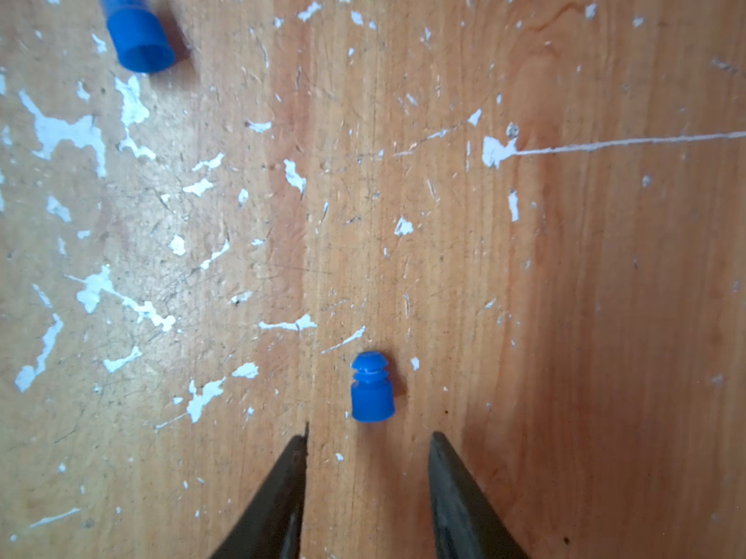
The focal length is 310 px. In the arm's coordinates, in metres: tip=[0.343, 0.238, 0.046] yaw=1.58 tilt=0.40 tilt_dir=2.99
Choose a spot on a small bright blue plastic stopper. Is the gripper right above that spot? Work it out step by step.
Small bright blue plastic stopper: pixel (372, 387)
Going straight down, the gripper lands at: (366, 416)
Error right in the picture ≈ 0.002 m
Error up in the picture ≈ 0.010 m
Picture right, in the arm's axes = (cos(yaw), sin(yaw)) = (cos(1.58), sin(1.58)) = (-0.009, 1.000)
Picture up, in the arm's axes = (-sin(yaw), cos(yaw)) = (-1.000, -0.009)
Move = error right × picture right + error up × picture up = 0.002 × (-0.009, 1.000) + 0.010 × (-1.000, -0.009) = (-0.010, 0.002) m
Goal = tip + move = (0.343, 0.238) + (-0.010, 0.002) = (0.333, 0.240) m
Length of the move = √((-0.010)² + 0.002²) = 0.010 m
Lined up (within 0.02 m)? 0.010 < 0.02, so yes
